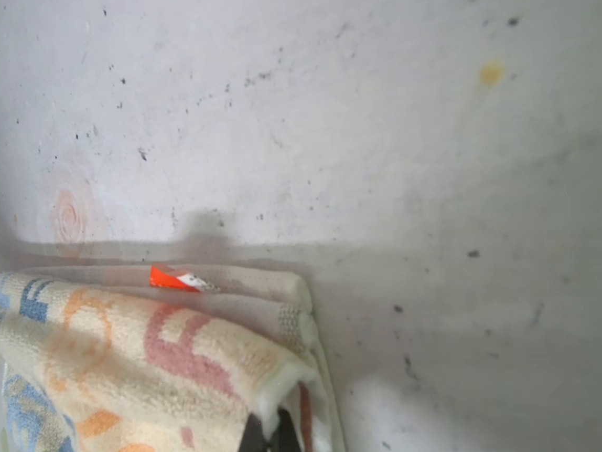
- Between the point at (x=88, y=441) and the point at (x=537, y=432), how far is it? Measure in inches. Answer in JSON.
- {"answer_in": 7.5}
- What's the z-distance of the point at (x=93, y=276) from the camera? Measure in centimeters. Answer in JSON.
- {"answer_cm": 17.8}
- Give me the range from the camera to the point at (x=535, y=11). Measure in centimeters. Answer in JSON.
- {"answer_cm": 7.2}
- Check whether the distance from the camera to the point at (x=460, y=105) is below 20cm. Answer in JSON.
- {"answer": true}
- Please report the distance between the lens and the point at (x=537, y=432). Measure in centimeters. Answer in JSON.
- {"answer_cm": 8.4}
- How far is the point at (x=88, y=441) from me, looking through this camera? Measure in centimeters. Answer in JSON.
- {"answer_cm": 16.8}
